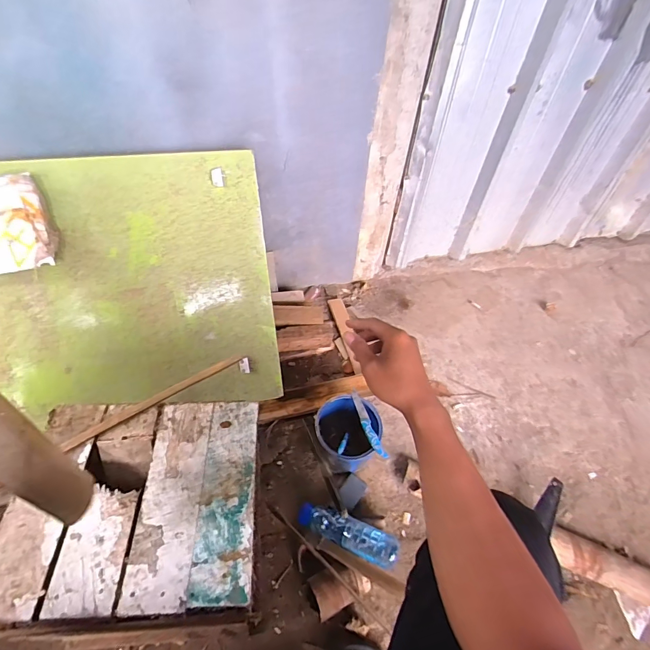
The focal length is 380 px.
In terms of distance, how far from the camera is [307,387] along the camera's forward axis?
1074 mm

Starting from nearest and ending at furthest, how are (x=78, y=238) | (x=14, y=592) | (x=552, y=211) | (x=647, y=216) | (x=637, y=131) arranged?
(x=14, y=592), (x=78, y=238), (x=637, y=131), (x=552, y=211), (x=647, y=216)

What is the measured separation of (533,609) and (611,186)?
5.445 feet

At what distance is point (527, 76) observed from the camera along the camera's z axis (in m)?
1.009

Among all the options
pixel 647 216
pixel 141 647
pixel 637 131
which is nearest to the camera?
pixel 141 647

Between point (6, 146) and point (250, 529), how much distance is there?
962 millimetres

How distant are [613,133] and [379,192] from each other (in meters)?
0.815

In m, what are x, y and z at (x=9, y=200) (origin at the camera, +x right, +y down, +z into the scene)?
(-0.618, -0.243, 0.751)

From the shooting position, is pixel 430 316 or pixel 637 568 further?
pixel 430 316

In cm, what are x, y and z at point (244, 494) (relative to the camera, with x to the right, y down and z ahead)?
(-11.9, 25.1, 56.7)

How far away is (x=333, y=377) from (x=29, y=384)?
29.13 inches

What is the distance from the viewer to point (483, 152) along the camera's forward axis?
46.08 inches

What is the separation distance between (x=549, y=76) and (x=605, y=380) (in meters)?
0.952

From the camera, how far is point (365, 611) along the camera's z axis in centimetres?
76.1

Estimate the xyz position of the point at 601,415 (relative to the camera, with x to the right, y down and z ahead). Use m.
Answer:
(0.848, 0.278, 1.178)

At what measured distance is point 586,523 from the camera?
953mm

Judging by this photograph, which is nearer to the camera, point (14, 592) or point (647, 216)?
point (14, 592)

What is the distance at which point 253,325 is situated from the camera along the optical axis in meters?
0.929

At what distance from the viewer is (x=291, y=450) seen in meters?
0.976

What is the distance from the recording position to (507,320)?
139.8 centimetres

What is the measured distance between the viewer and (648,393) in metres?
1.291

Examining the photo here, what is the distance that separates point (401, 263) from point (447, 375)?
1.590 ft

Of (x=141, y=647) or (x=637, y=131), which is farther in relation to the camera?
(x=637, y=131)
